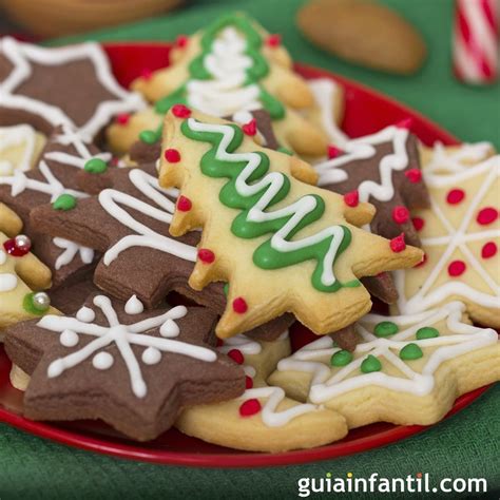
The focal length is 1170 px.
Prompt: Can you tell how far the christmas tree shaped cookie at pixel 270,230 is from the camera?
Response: Around 31.6 centimeters.

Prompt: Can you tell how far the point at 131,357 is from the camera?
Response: Around 30.2 centimeters.

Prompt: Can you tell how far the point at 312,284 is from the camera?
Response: Around 31.0 centimeters.

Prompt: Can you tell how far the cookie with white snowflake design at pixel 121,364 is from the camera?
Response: Around 30.0 centimeters.

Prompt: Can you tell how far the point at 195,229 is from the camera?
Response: Around 32.8 centimeters.

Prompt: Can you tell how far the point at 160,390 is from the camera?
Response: Around 29.5 centimeters.

